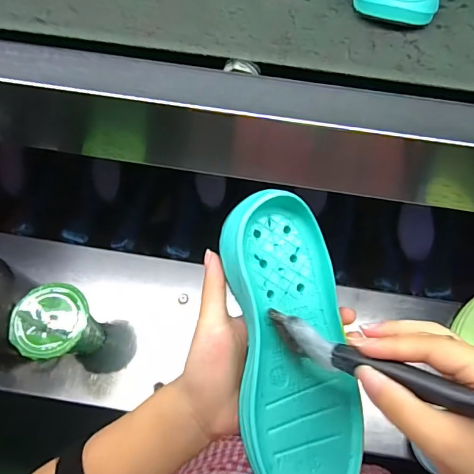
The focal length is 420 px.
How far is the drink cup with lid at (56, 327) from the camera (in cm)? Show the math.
Opposite edges: (7, 330), (104, 331)
Real size ≈ 13.6 cm
Size in pixels = sqrt((104 - 7)^2 + (331 - 330)^2) = 97 px
Distance = focal length * real size / size in pixels = 420 * 13.6 / 97 = 58.9 cm
